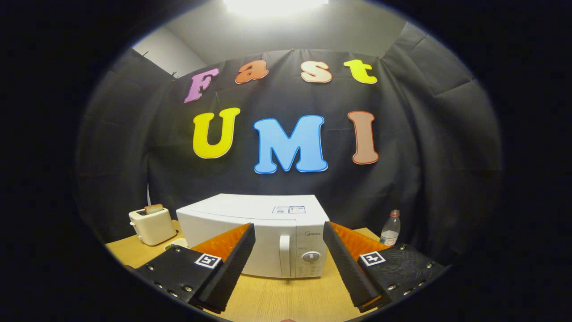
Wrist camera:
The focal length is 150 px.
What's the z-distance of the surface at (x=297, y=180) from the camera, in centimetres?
65.0 centimetres

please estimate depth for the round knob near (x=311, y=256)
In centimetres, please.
25.6 centimetres

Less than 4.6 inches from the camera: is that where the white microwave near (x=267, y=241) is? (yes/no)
no

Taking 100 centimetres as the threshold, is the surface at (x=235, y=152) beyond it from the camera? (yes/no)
no

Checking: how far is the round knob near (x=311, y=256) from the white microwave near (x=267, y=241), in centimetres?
10.2 centimetres

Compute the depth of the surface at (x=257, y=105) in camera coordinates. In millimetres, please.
691 millimetres

